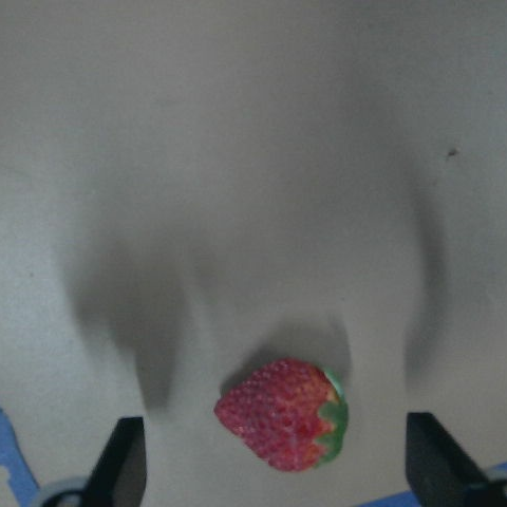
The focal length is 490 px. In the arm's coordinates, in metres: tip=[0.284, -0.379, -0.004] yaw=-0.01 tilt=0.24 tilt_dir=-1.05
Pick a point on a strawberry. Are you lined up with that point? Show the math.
Strawberry: at (287, 411)
Going straight down, the gripper lands at: (273, 431)
Offset right in the image ≈ 0.001 m
Offset up in the image ≈ 0.021 m
Image right, in the arm's axes = (cos(yaw), sin(yaw)) = (cos(-0.01), sin(-0.01)) = (1.000, -0.010)
Image up, in the arm's axes = (-sin(yaw), cos(yaw)) = (0.010, 1.000)
Move = offset right · image right + offset up · image up = 0.001 · (1.000, -0.010) + 0.021 · (0.010, 1.000) = (0.001, 0.021) m
Goal = tip + move = (0.284, -0.379) + (0.001, 0.021) = (0.285, -0.358) m
Distance to move = √(0.001² + 0.021²) = 0.021 m
Lined up (within 0.02 m)? 0.021 ≥ 0.02, so no
